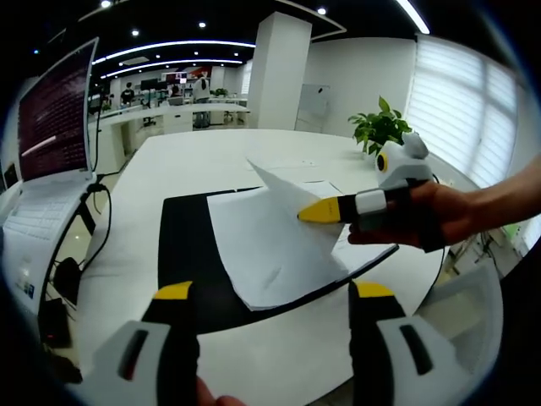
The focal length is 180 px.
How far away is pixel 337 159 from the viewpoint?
0.805 m

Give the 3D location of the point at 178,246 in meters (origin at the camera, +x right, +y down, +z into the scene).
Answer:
(-0.166, 0.077, 0.280)

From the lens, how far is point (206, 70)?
5613 mm

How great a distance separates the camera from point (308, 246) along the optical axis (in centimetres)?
31.6

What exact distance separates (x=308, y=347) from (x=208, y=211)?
0.318 m

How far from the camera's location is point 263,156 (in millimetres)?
678

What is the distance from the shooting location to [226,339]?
0.172m

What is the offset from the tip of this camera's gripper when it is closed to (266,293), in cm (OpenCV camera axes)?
(-1.2, 7.0, 11.7)

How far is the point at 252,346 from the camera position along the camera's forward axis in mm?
169

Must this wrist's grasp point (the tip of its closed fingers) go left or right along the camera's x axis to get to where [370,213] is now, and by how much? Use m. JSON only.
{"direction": "right", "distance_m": 0.100}

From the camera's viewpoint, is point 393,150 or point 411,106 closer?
point 393,150

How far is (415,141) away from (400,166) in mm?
45

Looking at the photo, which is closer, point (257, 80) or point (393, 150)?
point (393, 150)

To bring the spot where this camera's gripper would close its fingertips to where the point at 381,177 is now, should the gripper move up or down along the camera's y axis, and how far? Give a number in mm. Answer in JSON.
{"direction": "up", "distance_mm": 95}

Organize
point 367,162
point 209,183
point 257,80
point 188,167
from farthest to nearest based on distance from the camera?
point 257,80 > point 367,162 > point 188,167 > point 209,183

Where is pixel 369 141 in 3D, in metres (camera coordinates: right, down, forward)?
(0.515, -0.326, 0.804)

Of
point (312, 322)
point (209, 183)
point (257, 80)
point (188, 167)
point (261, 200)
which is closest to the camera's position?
point (312, 322)

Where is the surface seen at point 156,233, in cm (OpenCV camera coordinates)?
(-22.6, 6.0, 29.2)

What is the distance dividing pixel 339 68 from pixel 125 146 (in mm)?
4173

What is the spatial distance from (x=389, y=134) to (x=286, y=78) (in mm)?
2414

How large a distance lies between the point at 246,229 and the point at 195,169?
31.5 cm

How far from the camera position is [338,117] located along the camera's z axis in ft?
8.946

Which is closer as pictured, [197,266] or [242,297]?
[242,297]

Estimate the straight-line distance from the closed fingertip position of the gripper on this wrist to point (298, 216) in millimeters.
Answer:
104

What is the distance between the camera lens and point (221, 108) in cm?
218.1

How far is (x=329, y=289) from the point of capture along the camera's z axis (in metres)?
0.252

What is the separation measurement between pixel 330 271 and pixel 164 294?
259 millimetres
